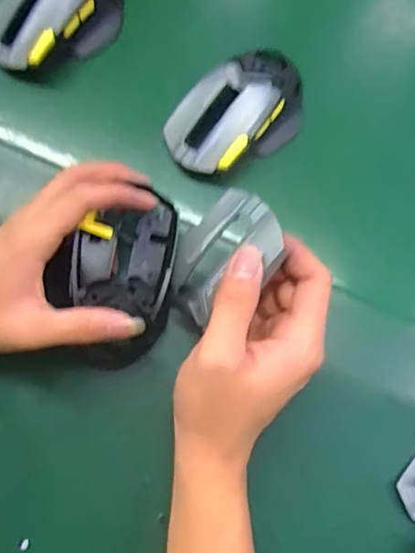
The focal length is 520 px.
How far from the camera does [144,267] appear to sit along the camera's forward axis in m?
0.320

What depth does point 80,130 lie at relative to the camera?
0.496m

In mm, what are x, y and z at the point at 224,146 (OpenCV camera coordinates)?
(12, -90, 360)

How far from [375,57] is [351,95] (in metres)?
0.175

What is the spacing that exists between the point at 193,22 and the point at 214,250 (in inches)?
29.71

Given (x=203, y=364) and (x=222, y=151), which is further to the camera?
(x=222, y=151)

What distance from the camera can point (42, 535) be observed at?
0.324m

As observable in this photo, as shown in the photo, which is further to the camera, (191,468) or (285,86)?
(285,86)

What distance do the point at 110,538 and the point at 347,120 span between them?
1.279 m

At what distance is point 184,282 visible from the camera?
318 mm

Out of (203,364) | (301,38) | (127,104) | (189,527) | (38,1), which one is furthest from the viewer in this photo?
(301,38)

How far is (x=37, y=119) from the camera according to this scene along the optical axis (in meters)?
0.466

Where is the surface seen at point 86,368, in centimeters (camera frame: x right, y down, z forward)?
(-7.9, 6.0, 33.8)

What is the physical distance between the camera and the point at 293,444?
0.333 metres

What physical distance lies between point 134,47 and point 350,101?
1086 millimetres

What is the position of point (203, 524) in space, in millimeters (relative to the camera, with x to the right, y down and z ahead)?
(-2, 134, 278)

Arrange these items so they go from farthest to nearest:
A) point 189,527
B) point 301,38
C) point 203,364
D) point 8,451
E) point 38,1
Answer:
point 301,38 → point 38,1 → point 8,451 → point 189,527 → point 203,364

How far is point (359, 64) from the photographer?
3.965 feet

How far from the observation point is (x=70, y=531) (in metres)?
0.325

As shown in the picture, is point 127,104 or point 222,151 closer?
point 222,151

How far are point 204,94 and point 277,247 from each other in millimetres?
146

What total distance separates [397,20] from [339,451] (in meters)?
1.030

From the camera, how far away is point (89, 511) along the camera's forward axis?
327mm
